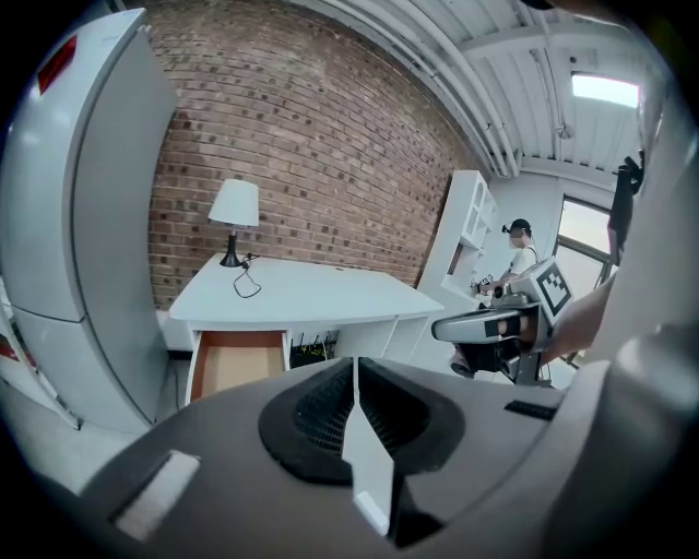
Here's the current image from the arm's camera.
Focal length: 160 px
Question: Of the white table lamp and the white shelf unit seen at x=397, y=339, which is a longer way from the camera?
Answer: the white shelf unit

